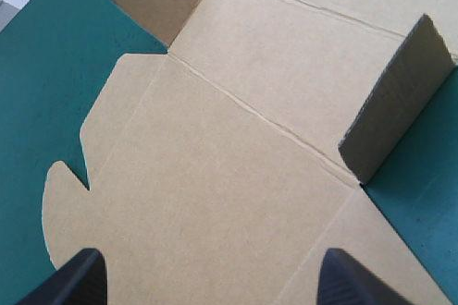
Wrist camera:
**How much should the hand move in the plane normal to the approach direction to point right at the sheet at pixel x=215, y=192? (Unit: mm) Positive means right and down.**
7, 94

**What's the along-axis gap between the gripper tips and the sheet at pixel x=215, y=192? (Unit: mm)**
259

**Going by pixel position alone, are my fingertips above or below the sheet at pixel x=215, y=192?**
below

